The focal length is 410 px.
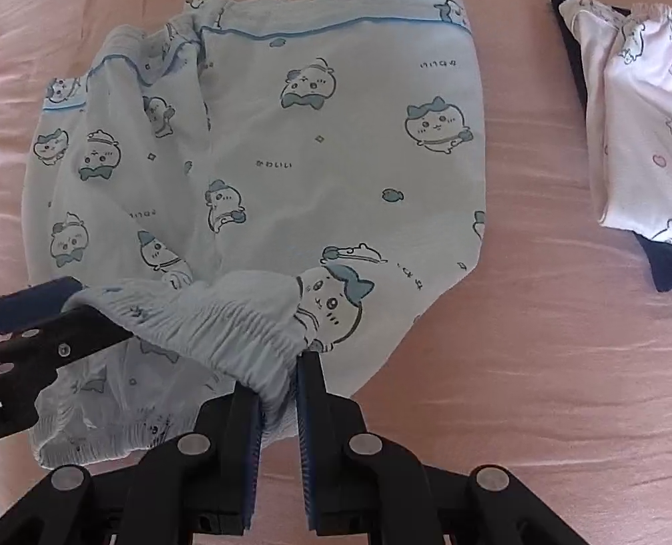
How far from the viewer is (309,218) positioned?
0.244 metres

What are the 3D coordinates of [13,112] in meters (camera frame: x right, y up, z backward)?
(-0.342, 0.172, -0.318)

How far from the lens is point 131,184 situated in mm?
258

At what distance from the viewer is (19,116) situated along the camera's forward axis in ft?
1.029

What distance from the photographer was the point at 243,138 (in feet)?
0.858

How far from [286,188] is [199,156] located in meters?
0.072

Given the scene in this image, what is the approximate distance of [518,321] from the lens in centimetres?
21.9

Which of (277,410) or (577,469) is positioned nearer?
(277,410)

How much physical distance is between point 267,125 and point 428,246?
0.132 m

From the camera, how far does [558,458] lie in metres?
0.199

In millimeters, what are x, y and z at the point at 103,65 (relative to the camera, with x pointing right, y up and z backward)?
(-191, 174, -274)

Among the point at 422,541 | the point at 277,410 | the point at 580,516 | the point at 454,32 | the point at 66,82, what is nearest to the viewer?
the point at 422,541

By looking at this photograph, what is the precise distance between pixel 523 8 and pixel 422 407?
0.982ft

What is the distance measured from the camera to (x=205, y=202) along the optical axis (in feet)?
0.851

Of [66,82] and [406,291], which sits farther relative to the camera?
[66,82]

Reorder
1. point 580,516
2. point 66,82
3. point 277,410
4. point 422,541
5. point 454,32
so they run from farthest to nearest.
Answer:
point 66,82, point 454,32, point 580,516, point 277,410, point 422,541

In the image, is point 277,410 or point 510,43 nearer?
point 277,410

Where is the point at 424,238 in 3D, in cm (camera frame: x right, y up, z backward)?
(5.0, 1.8, -22.7)

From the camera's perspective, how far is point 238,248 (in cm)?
24.4

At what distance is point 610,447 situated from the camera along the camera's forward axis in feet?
0.636

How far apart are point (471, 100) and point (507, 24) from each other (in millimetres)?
90

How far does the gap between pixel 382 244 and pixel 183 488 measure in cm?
17.6

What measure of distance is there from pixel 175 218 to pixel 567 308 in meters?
0.252
